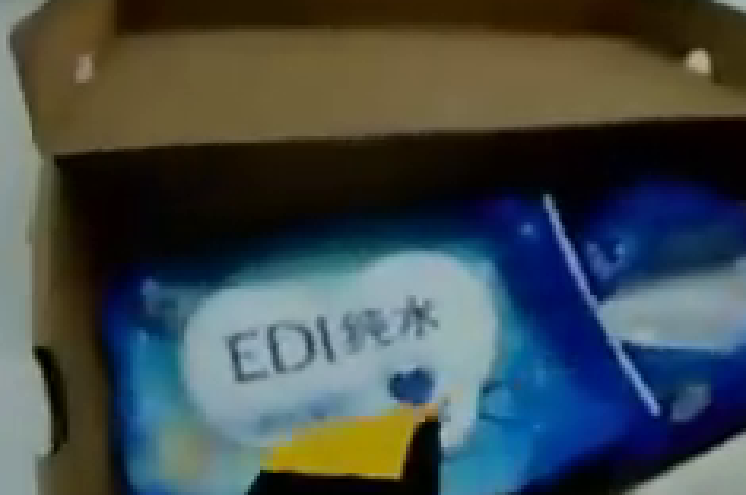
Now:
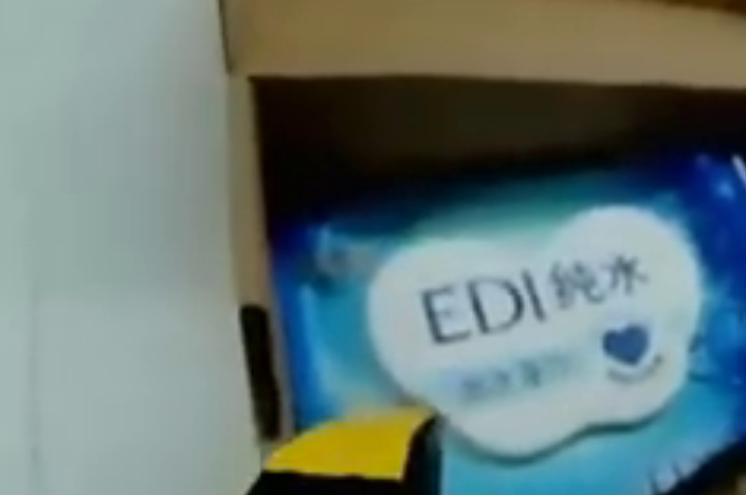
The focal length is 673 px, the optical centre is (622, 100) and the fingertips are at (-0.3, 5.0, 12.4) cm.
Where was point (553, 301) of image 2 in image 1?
[344, 345]
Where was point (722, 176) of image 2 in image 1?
[528, 216]
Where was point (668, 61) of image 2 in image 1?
[493, 101]
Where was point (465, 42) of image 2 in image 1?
[266, 103]
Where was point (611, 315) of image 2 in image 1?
[399, 358]
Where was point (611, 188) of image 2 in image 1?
[412, 235]
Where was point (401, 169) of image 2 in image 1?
[228, 221]
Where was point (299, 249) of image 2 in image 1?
[129, 299]
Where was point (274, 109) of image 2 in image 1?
[87, 179]
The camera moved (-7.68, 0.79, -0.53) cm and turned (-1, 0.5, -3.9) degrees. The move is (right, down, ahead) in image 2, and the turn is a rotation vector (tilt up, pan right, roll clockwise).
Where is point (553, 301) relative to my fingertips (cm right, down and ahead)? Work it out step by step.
Match in image 1: (344, 345)
Lens distortion: too large to triangulate
Depth ≈ 20.3 cm
Right of the camera ≈ -2.2 cm
Down from the camera ≈ 6.3 cm
Offset = (right, down, depth) − fingertips = (-2.2, 6.3, 20.3) − (-0.3, 5.0, 12.4) = (-1.9, 1.3, 7.9) cm
Between the fingers? no
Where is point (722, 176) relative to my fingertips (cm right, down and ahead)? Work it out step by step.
Match in image 1: (528, 216)
Lens distortion: small
Corrected for the turn = (528, 216) rotated by (1, -0.5, 3.9) degrees = (515, 197)
Shift in x = 515 − 722 = -207 px
Pixels from centre = 515 − 622 = -107 px
Depth = (focal length × move right − pixels from centre × move ahead) / shift = (673 × (-7.68) − (-107) × (-0.53)) / (-207) = (-5168.64 − 56.71) / (-207) = -5225.35 / (-207) = 25.2 cm
Right of the camera = (x − centre x) × depth / focal length = (722 − 622) × 25.2 / 673 = 3.7 cm
Down from the camera = (y − centre y) × depth / focal length = (176 − 100) × 25.2 / 673 = 2.8 cm
Offset = (right, down, depth) − fingertips = (3.7, 2.8, 25.2) − (-0.3, 5.0, 12.4) = (4.0, -2.2, 12.8) cm
Between the fingers? no
